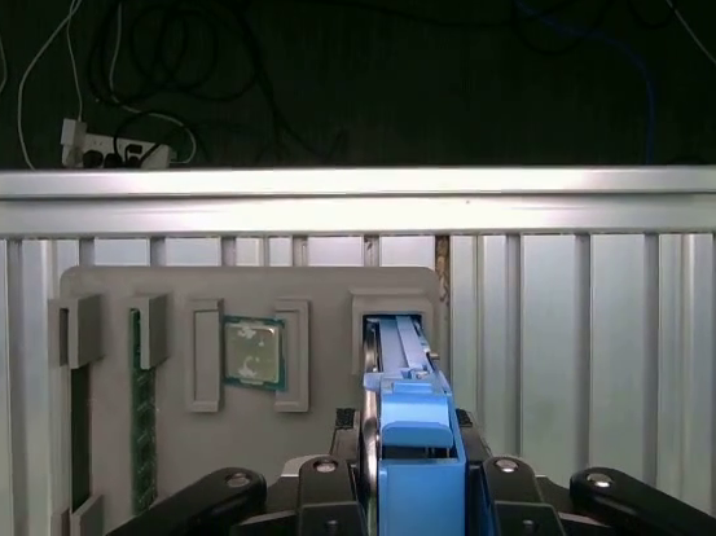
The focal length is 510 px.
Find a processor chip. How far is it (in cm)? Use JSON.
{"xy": [254, 352], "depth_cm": 27.0}
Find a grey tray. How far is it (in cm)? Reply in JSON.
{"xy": [312, 291], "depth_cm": 27.8}
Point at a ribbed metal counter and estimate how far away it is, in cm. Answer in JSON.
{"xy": [635, 342], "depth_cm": 29.2}
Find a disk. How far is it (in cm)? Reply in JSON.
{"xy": [400, 347], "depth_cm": 18.4}
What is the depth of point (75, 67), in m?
1.121
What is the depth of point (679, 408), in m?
0.293
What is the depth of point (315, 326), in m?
0.277
